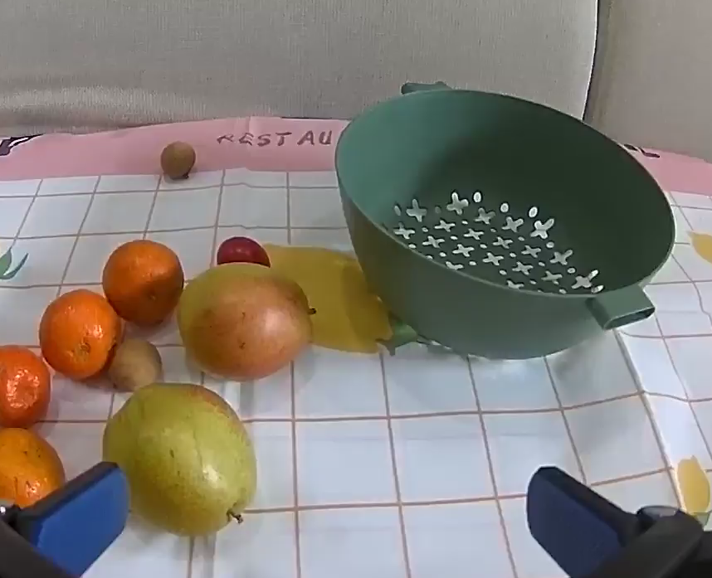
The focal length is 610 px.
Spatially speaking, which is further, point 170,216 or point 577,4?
point 577,4

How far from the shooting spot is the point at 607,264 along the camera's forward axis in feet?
1.238

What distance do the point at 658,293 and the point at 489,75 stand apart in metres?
0.262

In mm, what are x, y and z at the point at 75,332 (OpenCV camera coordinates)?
(-141, 21, 293)

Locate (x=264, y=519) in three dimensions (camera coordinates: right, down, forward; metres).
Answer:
(-0.042, 0.105, 0.270)

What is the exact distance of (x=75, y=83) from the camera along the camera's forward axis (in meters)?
0.513

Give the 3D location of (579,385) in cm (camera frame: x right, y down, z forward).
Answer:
(12.8, 5.4, 33.7)

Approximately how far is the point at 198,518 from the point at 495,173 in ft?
1.009

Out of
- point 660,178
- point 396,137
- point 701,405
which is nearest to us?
point 701,405

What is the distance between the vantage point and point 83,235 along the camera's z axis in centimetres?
39.5

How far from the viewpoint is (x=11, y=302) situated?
34.8cm

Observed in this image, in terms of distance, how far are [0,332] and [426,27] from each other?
426 millimetres

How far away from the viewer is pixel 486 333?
0.301m

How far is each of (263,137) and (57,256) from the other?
0.198 meters

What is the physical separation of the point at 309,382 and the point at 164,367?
0.260 ft

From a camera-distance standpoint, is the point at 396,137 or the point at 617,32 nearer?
the point at 396,137

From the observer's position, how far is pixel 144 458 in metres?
0.234

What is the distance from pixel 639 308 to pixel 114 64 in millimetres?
475

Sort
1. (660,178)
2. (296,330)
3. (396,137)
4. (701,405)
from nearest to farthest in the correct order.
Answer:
1. (296,330)
2. (701,405)
3. (396,137)
4. (660,178)

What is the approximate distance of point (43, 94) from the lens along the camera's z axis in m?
0.513

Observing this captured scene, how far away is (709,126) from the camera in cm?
57.9

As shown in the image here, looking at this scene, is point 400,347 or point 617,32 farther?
point 617,32

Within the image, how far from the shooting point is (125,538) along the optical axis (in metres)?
0.255
